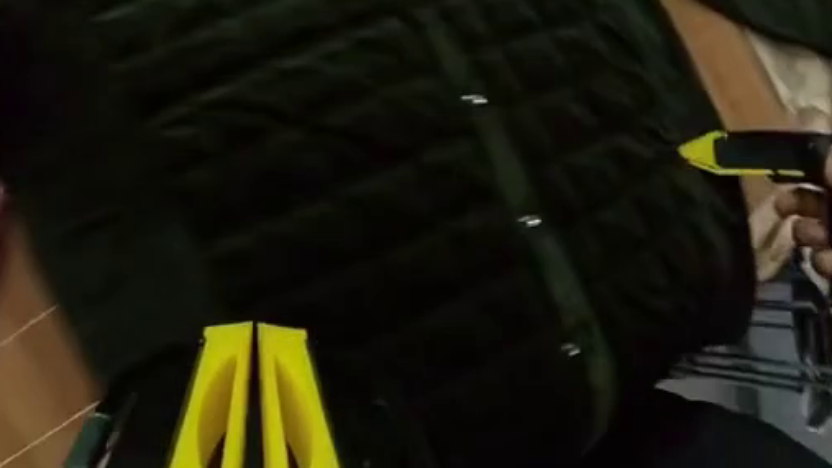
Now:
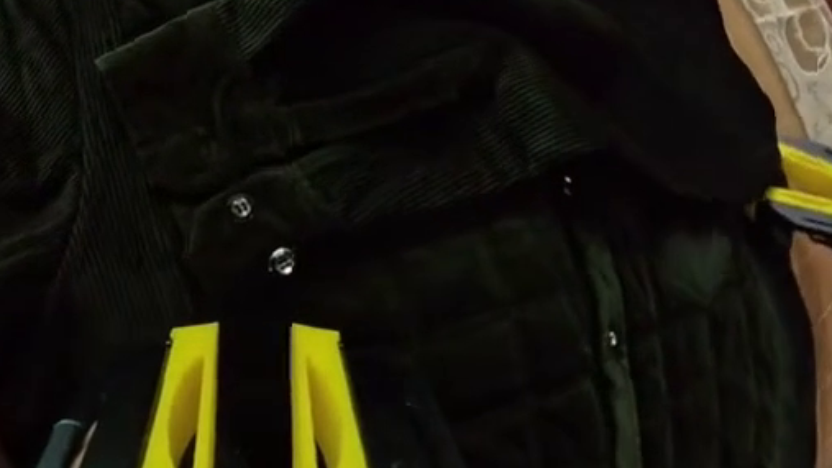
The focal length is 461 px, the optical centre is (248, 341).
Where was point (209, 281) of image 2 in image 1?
[93, 4]
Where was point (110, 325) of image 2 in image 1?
[32, 37]
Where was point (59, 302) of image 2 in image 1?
[0, 29]
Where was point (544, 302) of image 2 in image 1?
out of view
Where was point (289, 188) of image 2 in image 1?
out of view
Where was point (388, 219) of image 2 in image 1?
out of view
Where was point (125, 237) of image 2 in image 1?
out of view
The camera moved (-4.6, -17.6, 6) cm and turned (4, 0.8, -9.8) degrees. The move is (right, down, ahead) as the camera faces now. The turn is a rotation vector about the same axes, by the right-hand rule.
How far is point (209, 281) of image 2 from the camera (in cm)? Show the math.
In image 1: (93, 4)
Lens distortion: too large to triangulate
Depth ≈ 17.8 cm
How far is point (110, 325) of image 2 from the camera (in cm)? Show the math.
In image 1: (32, 37)
Lens distortion: too large to triangulate
Depth ≈ 17.1 cm
